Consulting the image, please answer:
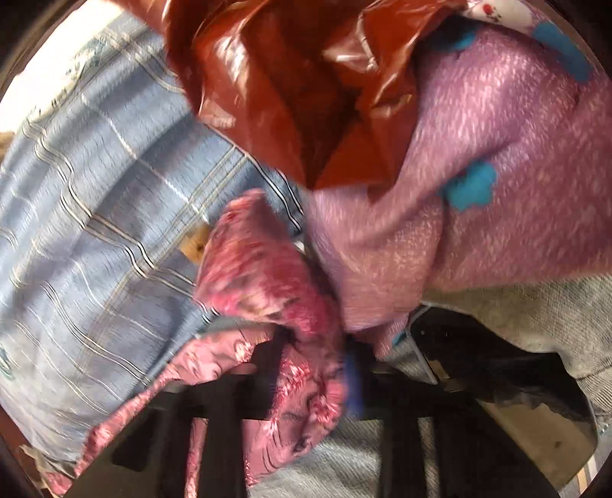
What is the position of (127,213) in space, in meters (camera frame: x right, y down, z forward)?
(-0.141, -0.034, 0.142)

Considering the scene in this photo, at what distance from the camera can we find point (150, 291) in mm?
170

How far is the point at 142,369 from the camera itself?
19.5 centimetres

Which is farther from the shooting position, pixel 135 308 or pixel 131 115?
pixel 135 308

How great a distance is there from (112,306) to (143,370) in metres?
0.090

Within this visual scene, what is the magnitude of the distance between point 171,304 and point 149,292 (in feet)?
0.077

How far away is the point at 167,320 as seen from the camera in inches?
7.35

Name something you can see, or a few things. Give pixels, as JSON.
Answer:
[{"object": "crinkled red-brown plastic bag", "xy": [298, 96]}, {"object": "blue plaid blanket", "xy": [95, 230]}]

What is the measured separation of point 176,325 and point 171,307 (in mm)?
21

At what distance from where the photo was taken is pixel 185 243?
16.9 centimetres

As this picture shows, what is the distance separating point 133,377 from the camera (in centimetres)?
19.5

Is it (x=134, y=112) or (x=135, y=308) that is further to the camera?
(x=135, y=308)

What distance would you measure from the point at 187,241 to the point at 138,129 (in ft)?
0.336

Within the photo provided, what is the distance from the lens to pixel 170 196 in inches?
6.13

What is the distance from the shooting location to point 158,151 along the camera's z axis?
0.142 metres

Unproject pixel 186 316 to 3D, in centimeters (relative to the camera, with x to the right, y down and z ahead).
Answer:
(-11.4, 5.6, 19.6)

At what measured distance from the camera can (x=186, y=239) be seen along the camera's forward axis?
16.8 cm
